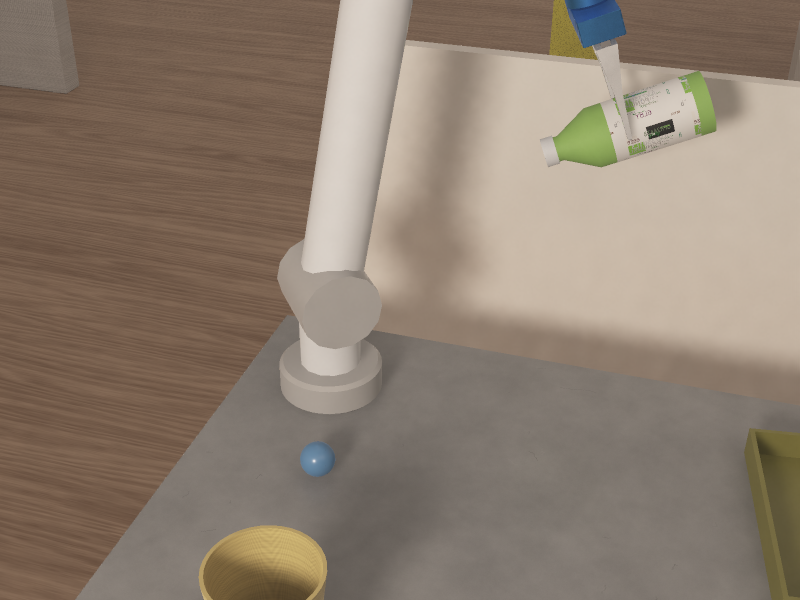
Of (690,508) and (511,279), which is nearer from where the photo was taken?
(690,508)

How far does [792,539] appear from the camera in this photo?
36.70 inches

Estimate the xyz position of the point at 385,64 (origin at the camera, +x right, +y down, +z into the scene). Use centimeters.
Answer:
(-1.3, -20.4, 93.1)

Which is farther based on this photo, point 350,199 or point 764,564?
point 350,199

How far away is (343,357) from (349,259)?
0.111 m

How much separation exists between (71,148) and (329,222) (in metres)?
2.586

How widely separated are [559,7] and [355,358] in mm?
1703

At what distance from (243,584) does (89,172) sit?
8.591ft

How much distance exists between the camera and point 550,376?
1.141 m

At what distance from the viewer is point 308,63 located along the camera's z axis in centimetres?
404.9

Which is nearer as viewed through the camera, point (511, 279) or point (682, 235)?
point (682, 235)

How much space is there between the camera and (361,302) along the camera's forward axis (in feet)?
3.379

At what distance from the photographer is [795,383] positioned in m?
1.332

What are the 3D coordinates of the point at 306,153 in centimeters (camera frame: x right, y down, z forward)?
(-29.0, -45.5, 334.5)

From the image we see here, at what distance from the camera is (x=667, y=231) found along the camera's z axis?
1.280 metres

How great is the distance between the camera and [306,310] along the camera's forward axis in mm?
1011

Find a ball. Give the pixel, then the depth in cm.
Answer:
(317, 459), 98.2 cm

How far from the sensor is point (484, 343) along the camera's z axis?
1.440 m
